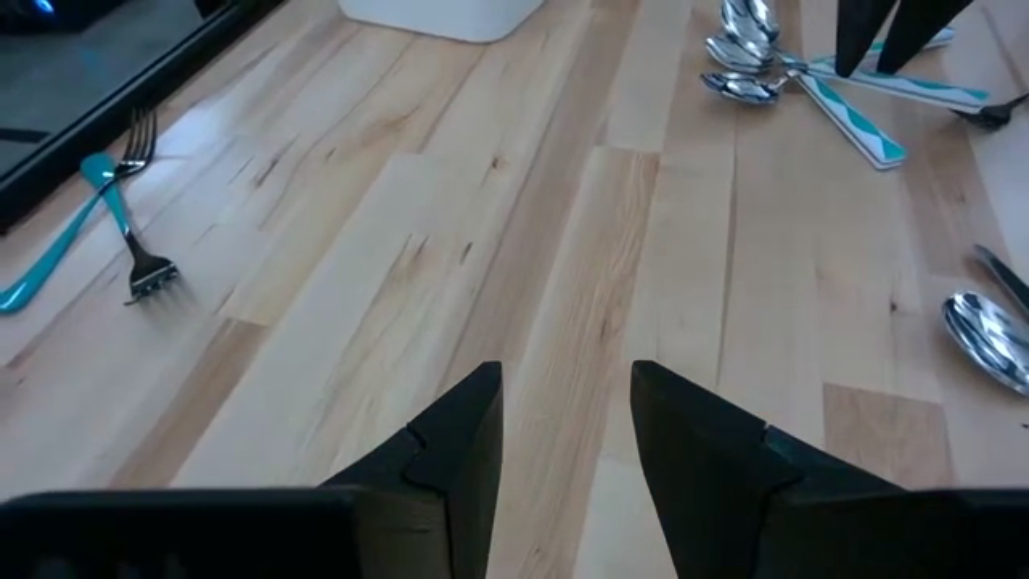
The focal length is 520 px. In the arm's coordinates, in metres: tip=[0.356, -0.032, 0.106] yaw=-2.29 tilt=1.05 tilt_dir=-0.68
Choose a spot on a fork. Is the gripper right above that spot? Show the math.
Fork: pixel (16, 296)
Going straight down, the gripper lands at: (564, 539)
Offset right in the picture ≈ -0.311 m
Offset up in the picture ≈ 0.135 m
Picture right, in the arm's axes = (cos(yaw), sin(yaw)) = (cos(-2.29), sin(-2.29)) = (-0.659, -0.752)
Picture up, in the arm's axes = (-sin(yaw), cos(yaw)) = (0.752, -0.659)
Move = offset right · picture right + offset up · picture up = -0.311 · (-0.659, -0.752) + 0.135 · (0.752, -0.659) = (0.306, 0.145) m
New position = tip + move = (0.356, -0.032) + (0.306, 0.145) = (0.662, 0.113) m
Distance to move = √(0.306² + 0.145²) = 0.339 m
Lined up (within 0.02 m)? 0.339 ≥ 0.02, so no
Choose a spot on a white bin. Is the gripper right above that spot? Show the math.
White bin: pixel (487, 26)
Going straight down, the gripper lands at: (564, 539)
Offset right in the picture ≈ -0.044 m
Offset up in the picture ≈ 0.391 m
Picture right, in the arm's axes = (cos(yaw), sin(yaw)) = (cos(-2.29), sin(-2.29)) = (-0.659, -0.752)
Picture up, in the arm's axes = (-sin(yaw), cos(yaw)) = (0.752, -0.659)
Move = offset right · picture right + offset up · picture up = -0.044 · (-0.659, -0.752) + 0.391 · (0.752, -0.659) = (0.323, -0.225) m
New position = tip + move = (0.356, -0.032) + (0.323, -0.225) = (0.679, -0.257) m
Distance to move = √(0.323² + (-0.225)²) = 0.394 m
Lined up (within 0.02 m)? 0.394 ≥ 0.02, so no
